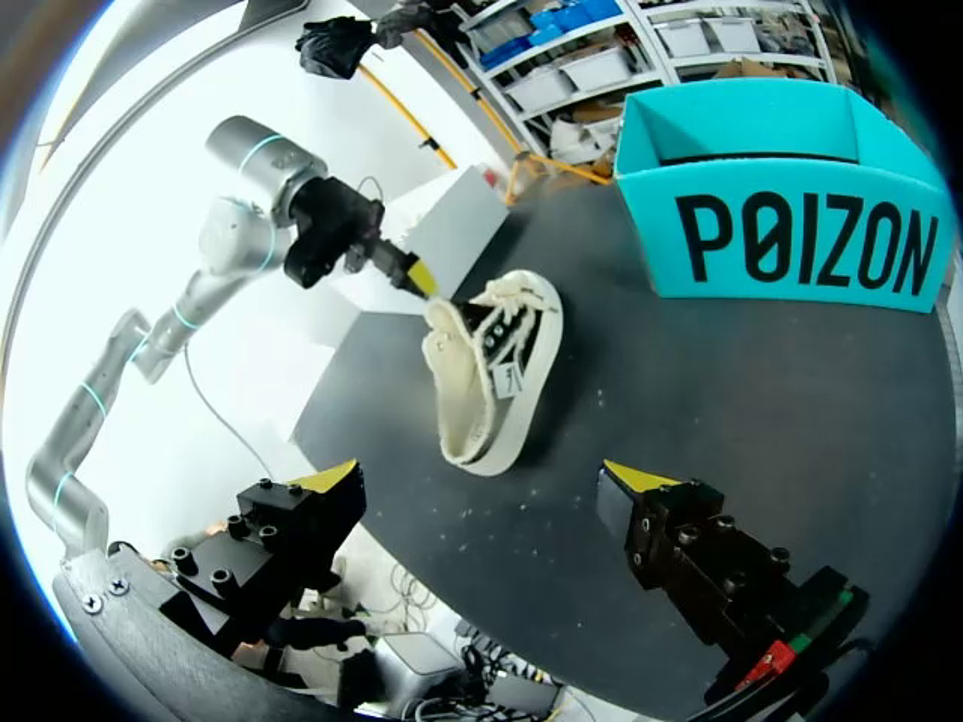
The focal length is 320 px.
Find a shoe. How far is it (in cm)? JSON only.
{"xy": [489, 369], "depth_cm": 30.3}
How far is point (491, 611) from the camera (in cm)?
23.1
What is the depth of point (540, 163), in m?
2.114
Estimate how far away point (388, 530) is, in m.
0.361
